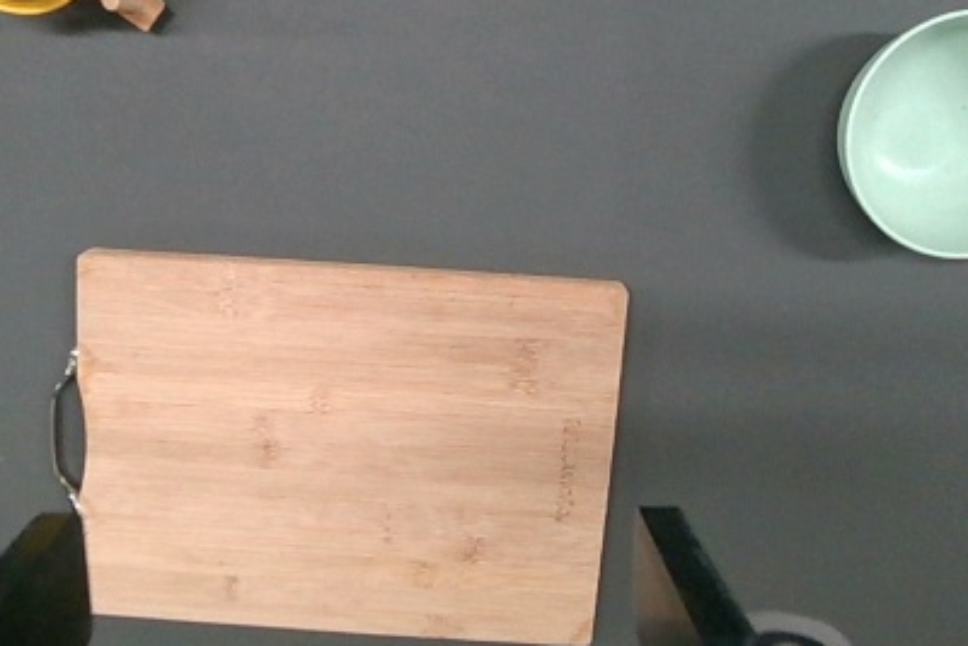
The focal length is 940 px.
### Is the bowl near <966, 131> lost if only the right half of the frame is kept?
no

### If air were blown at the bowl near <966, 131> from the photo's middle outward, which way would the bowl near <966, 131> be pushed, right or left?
right

